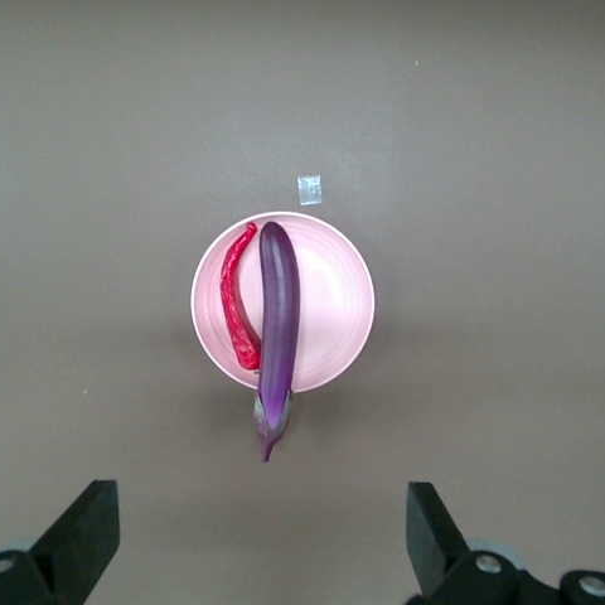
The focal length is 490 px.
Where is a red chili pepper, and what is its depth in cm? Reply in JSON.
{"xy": [245, 339], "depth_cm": 53.5}
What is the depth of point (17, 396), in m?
0.573
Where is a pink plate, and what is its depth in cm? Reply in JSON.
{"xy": [337, 295], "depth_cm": 54.6}
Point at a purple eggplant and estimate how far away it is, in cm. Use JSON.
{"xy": [279, 259], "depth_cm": 50.9}
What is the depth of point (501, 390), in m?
0.561
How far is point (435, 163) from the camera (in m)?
0.527
